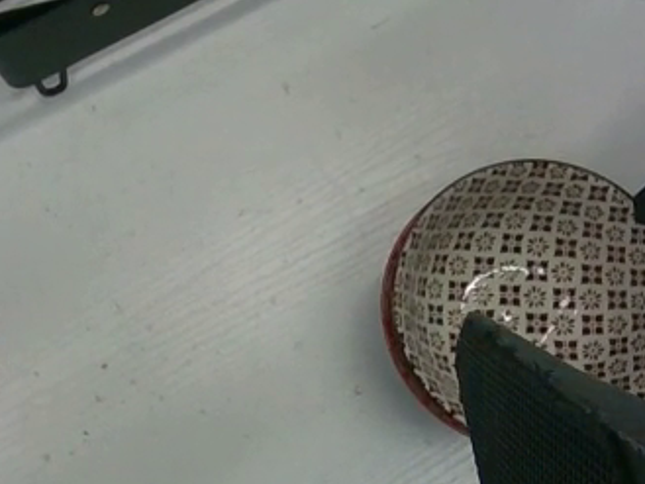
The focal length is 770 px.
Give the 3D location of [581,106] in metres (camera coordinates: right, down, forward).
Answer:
(0.137, -0.072, 0.419)

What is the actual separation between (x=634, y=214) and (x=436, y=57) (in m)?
0.148

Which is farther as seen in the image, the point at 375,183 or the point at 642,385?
the point at 375,183

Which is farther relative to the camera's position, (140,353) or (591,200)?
(140,353)

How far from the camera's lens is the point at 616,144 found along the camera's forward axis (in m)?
0.415

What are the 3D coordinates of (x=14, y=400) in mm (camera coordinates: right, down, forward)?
(-149, 77, 358)

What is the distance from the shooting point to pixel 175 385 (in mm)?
367

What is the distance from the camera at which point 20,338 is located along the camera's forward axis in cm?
36.6

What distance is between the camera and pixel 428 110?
1.350 ft

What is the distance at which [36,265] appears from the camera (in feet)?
1.230

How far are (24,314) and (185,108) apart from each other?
13.4 centimetres

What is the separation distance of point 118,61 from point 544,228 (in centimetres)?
23.4

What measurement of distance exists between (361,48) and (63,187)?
0.575ft

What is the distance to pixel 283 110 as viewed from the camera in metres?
0.405

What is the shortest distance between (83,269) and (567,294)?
22.7cm

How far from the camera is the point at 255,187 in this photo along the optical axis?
39.4cm

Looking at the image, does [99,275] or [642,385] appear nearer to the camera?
[642,385]

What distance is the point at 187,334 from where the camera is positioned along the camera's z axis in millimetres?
373

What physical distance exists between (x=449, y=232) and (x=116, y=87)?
19.5 cm

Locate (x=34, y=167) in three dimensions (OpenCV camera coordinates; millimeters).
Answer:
(-150, -39, 386)

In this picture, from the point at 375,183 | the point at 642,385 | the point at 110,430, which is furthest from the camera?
the point at 375,183

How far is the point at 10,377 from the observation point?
36.1 cm

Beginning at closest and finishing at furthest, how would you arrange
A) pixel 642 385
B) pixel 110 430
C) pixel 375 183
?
pixel 642 385 < pixel 110 430 < pixel 375 183
